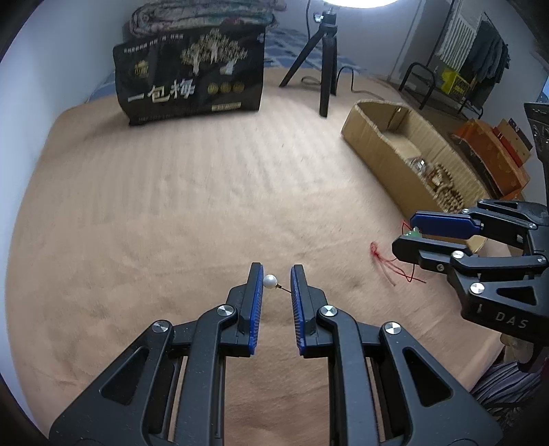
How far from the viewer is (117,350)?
12.2cm

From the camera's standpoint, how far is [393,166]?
8.96 inches

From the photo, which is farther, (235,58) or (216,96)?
(216,96)

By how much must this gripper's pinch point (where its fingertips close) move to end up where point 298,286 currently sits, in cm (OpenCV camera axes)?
(1.2, 0.0, -3.0)

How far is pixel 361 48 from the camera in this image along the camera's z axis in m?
1.317

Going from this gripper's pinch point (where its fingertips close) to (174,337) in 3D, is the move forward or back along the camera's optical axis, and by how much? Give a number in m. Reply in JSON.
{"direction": "back", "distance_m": 0.065}

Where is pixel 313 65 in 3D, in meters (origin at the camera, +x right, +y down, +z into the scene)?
(0.122, -0.481, 0.542)

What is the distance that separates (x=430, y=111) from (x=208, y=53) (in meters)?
2.088

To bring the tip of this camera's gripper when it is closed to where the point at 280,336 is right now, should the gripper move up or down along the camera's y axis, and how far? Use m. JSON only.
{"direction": "down", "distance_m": 0.066}

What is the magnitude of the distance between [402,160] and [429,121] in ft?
5.643

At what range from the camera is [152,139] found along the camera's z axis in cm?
25.9

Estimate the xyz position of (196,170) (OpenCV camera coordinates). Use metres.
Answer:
(-0.094, -0.055, 0.236)

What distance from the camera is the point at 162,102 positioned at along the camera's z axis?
0.853 feet

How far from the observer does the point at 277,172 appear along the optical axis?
0.250 m

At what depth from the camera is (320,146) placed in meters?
0.289

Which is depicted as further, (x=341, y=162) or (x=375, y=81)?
(x=375, y=81)

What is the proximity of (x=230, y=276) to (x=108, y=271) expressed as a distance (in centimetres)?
12.9

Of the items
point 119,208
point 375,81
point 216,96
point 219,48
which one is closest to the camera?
point 119,208

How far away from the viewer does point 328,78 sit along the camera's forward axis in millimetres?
308

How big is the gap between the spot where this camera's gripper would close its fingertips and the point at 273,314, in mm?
61

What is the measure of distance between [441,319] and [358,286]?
5.18 inches

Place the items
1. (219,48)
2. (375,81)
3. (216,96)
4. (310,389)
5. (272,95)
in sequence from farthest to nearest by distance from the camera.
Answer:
(375,81), (272,95), (216,96), (219,48), (310,389)

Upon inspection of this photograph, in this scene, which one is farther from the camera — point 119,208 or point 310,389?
point 119,208

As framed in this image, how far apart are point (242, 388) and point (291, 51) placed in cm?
93.0

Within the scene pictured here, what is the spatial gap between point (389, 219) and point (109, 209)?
13.32 inches

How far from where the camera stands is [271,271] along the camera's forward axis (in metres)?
0.186

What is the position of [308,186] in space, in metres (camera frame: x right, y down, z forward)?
(0.039, -0.036, 0.245)
